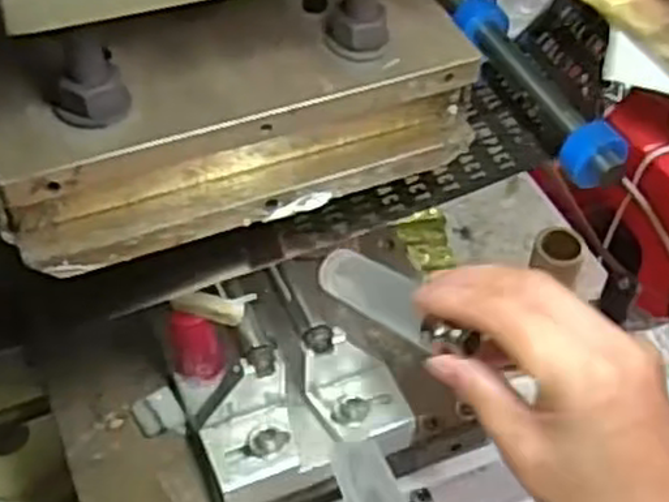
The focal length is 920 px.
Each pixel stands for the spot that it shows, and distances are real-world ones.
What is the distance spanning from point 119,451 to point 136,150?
17.8 centimetres

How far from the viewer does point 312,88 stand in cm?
32.1

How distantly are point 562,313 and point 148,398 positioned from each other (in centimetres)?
21.0

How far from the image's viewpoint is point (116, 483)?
41.3 centimetres

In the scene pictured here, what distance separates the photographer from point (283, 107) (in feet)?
1.039

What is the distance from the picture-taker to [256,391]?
0.402 metres

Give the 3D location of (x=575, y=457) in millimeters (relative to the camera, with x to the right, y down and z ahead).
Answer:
(80, 68, 298)

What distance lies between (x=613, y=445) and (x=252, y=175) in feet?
0.518

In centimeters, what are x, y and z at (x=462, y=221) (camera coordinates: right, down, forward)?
(9.5, -2.1, 67.6)

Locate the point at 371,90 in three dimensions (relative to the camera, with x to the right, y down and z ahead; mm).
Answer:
(13, -55, 324)

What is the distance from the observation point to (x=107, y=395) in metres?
0.440

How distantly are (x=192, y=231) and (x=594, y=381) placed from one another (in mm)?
147

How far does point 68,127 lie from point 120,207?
0.119ft

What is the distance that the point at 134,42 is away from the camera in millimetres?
335

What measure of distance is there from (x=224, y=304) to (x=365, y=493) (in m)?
0.103

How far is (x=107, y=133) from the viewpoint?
302 millimetres

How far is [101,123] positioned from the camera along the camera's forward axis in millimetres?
305

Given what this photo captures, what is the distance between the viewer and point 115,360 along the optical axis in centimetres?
45.2
